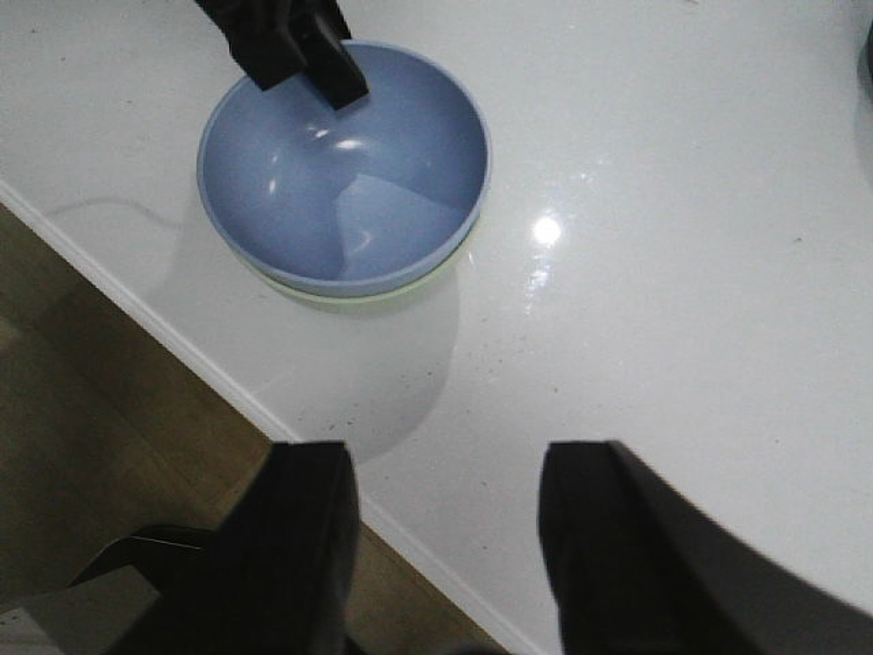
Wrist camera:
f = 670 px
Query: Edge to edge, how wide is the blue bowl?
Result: About 0.136 m
